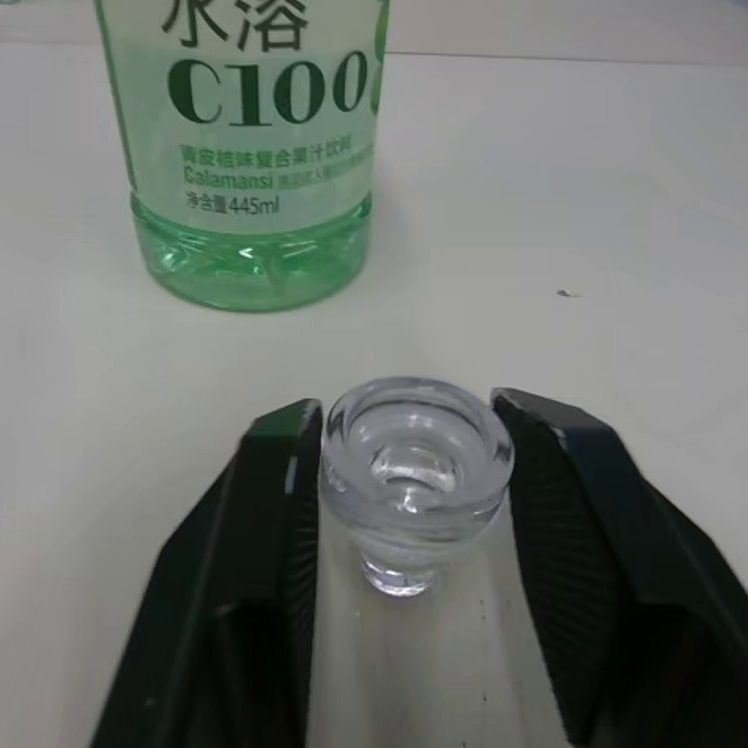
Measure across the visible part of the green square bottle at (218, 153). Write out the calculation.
Physical size ≈ 5.6 cm
Edge pixels: (126, 153), (372, 153)
Size in pixels = 372 - 126 = 246 px
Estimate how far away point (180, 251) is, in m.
0.14
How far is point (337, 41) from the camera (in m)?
0.12
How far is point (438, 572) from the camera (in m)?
0.11
